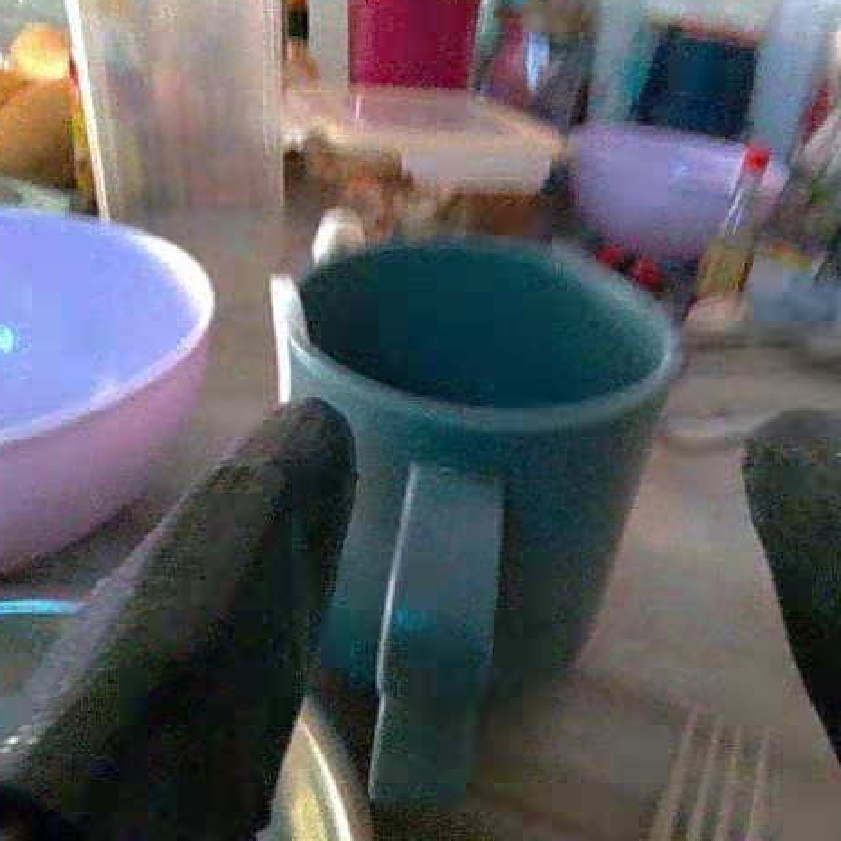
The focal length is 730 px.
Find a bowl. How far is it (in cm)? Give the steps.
Location: (628, 204)
Edges: (572, 177), (728, 206)
Size in the image = sqrt((728 - 572)^2 + (206 - 177)^2) = 159 px
Actual size ≈ 8.6 cm
Distance = focal length * actual size / size in the image = 730 * 8.6 / 159 = 39.5 cm
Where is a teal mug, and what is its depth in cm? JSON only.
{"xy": [497, 542], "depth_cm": 11.3}
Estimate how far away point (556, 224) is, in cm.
42.1
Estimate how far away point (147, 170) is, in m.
0.30
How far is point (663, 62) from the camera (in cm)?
52.0
